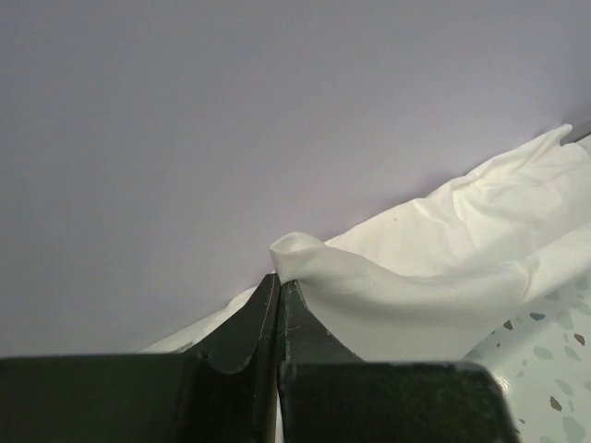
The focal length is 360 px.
[request] Between the spot at [126, 53] and the spot at [175, 318], which is further from where the shot was taken?
[reply] spot at [175, 318]
[request] Between the spot at [93, 226] and the spot at [57, 388], how far is it, in millimetres? Leave out the unit.
[reply] 286
[request] Looking at this photo, what's the depth of the spot at [93, 226], in millimetres? Leave out the unit.
[reply] 280
[request] Can you tell how far the spot at [54, 179] is from the camera, in millimetres? Leave out the unit.
[reply] 242
[request] From the camera, how far is the spot at [229, 62], in millimetres? Leave out the unit.
[reply] 250
[request] Ranking the spot at [361, 155] and the spot at [57, 388] by distance from the camera, which comes out farther?
[reply] spot at [361, 155]
[request] Estimate how far the spot at [361, 155] lies from the spot at [126, 53] in the physical scene. Answer in millimetres. Leave out the unit.
[reply] 243
